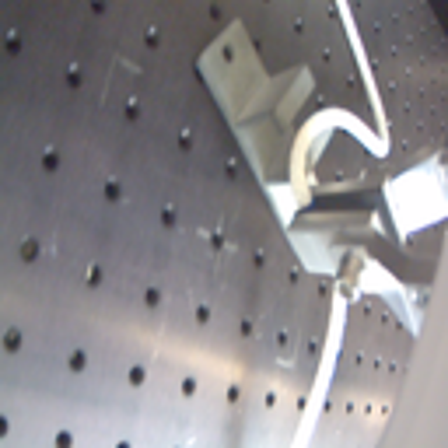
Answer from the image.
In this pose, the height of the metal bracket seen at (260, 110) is 0.03 m.
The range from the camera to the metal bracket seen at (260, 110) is 0.15 m.
